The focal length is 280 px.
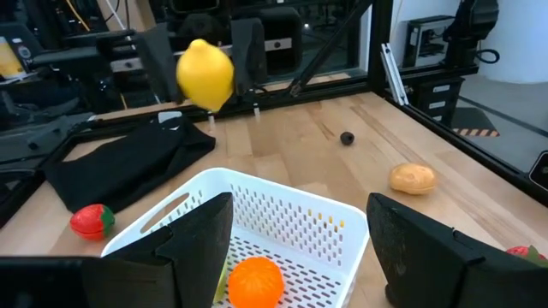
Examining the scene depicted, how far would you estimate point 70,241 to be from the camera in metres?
0.362

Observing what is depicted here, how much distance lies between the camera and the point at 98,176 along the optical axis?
457mm

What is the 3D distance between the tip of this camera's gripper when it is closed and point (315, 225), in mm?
173

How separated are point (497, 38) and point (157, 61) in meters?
3.526

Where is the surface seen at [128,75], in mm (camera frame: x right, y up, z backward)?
(-143, 78, -265)

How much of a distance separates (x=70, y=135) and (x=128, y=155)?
235mm

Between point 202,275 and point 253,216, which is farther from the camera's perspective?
point 253,216

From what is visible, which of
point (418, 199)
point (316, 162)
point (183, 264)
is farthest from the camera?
point (316, 162)

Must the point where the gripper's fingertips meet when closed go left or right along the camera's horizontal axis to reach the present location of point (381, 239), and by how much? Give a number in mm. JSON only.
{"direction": "right", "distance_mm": 25}

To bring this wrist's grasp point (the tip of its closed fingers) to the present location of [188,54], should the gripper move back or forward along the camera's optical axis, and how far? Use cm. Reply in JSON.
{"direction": "forward", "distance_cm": 8.2}

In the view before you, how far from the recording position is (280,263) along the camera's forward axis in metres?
0.298

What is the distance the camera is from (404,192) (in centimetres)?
36.8

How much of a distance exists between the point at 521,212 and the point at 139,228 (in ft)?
1.387

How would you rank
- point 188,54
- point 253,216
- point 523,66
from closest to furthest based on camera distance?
point 188,54, point 253,216, point 523,66

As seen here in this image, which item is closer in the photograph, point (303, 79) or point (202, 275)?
point (202, 275)

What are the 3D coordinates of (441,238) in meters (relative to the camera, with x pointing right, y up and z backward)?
(0.041, -0.020, -0.069)

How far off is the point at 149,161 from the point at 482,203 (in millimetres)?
488

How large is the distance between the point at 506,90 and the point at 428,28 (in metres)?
1.086

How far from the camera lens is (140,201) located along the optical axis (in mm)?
418

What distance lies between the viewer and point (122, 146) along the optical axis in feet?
1.760

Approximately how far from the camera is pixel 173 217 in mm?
285

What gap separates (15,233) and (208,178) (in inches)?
12.14

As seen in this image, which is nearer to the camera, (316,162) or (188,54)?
(188,54)

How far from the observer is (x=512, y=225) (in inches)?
12.22

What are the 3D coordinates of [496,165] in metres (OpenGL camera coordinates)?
(0.317, -0.013, -0.396)

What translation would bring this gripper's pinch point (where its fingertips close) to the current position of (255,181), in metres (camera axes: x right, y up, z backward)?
(-0.033, -0.008, -0.188)

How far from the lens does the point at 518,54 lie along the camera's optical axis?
2.639 m
